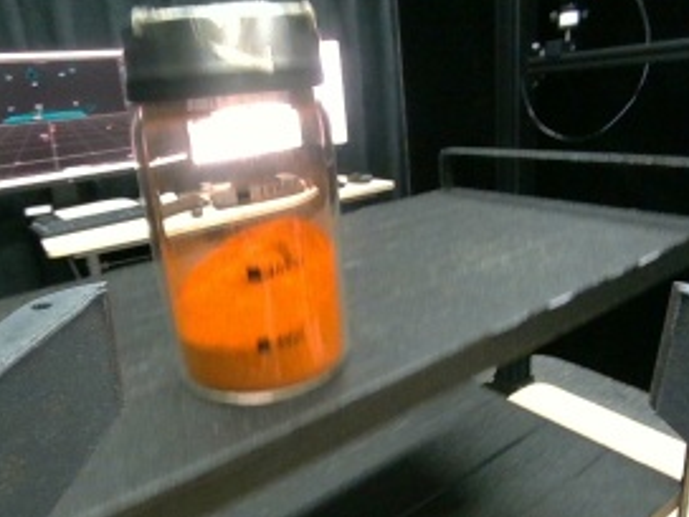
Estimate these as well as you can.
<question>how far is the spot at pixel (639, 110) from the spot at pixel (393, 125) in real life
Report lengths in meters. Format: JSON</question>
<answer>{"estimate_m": 1.21}</answer>
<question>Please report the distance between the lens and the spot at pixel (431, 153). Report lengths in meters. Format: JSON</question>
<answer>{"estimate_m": 1.63}</answer>
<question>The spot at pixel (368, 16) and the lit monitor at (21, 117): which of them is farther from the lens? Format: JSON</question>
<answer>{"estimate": "spot at pixel (368, 16)"}</answer>
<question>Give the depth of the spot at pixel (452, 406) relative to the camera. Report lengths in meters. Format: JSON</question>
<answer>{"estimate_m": 0.40}</answer>
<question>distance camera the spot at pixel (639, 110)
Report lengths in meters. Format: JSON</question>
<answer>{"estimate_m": 1.23}</answer>
